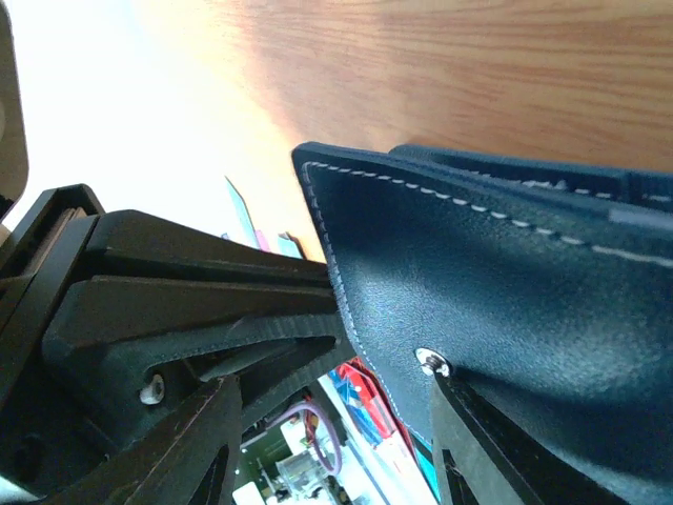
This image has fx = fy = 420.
Next, the distance between the point at (548,387) and the metal snap @ (431,363). I need it in centimetres. Format: JSON
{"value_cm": 2.9}
Which one is more in the foreground, the point at (579,456) or the point at (55,63)? Format: JSON
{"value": "point at (579,456)"}
What's the length of the vector from the point at (221,488) to the card holder @ (527,306), in centimetres? Format: JSON
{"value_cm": 6.9}
Estimate the real-world distance between the point at (31,383) and the point at (579,456). I need it in centimetres. Format: JSON
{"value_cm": 10.2}
Pick the nearer of the point at (227,438) and the card holder @ (527,306). Format: JSON
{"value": "card holder @ (527,306)"}
What distance separates the point at (227,438) from the point at (181,417), in centimetres? Format: JSON
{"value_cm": 2.2}
Given the metal snap @ (431,363) and the point at (548,387), return the one farther from the camera. Format: JSON
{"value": "metal snap @ (431,363)"}
